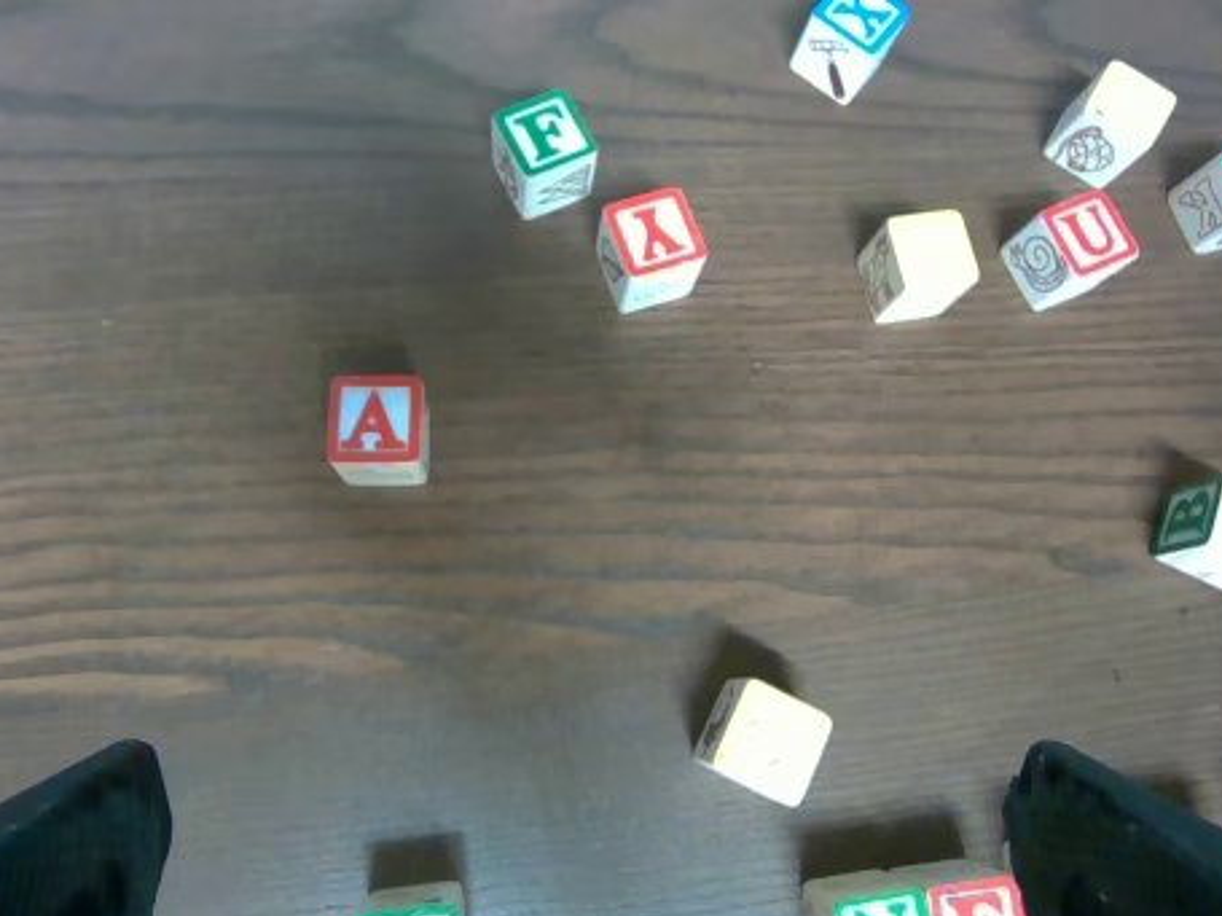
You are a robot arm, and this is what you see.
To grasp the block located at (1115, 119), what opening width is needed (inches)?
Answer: Just about 1.4 inches.
